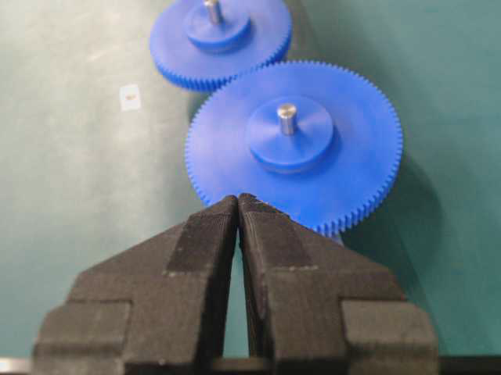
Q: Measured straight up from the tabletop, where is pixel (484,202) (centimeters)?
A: 0.0
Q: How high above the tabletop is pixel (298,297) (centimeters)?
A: 26.3
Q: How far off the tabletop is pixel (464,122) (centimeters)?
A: 0.0
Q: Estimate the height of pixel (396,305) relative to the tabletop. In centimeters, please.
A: 26.1
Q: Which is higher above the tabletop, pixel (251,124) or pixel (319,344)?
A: pixel (319,344)
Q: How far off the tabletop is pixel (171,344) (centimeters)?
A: 27.0
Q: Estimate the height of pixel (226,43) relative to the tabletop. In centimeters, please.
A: 5.8
